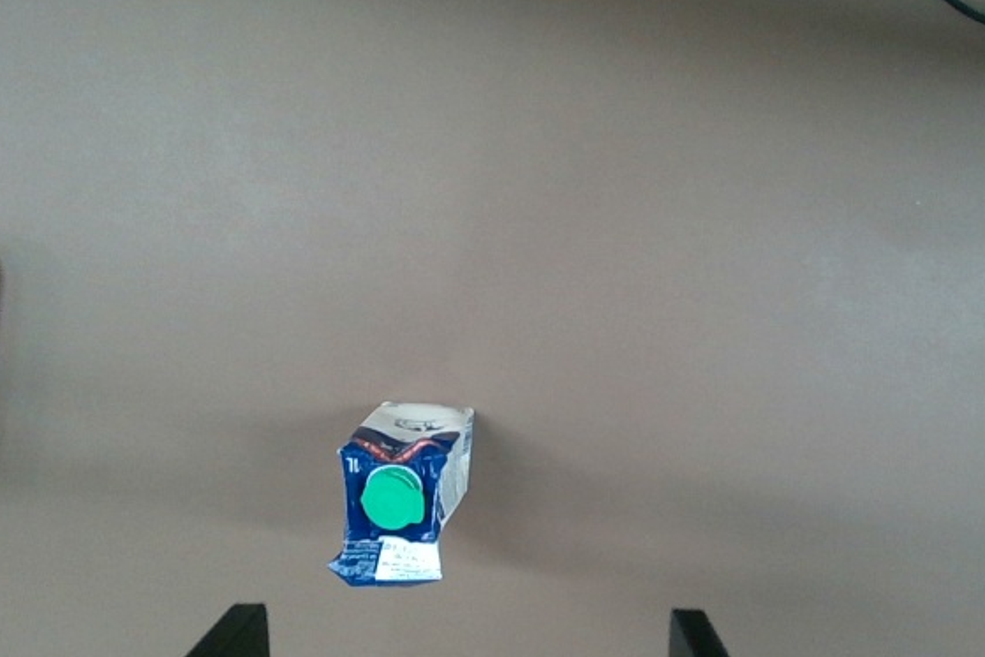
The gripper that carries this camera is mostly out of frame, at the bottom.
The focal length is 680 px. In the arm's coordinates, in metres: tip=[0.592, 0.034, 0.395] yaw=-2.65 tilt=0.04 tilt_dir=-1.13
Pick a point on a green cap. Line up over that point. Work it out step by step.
Green cap: pixel (393, 499)
Spot straight below the gripper: (502, 416)
Gap right in the picture ≈ -0.056 m
Gap up in the picture ≈ -0.019 m
Picture right, in the arm's axes = (cos(yaw), sin(yaw)) = (cos(-2.65), sin(-2.65)) = (-0.882, -0.472)
Picture up, in the arm's axes = (-sin(yaw), cos(yaw)) = (0.472, -0.882)
Move = gap right × picture right + gap up × picture up = -0.056 × (-0.882, -0.472) + (-0.019) × (0.472, -0.882) = (0.040, 0.043) m
Target = tip + move = (0.592, 0.034) + (0.040, 0.043) = (0.632, 0.077) m
Distance to move = √(0.040² + 0.043²) = 0.059 m
Lined up before moving (within 0.02 m)? 0.059 ≥ 0.02, so no
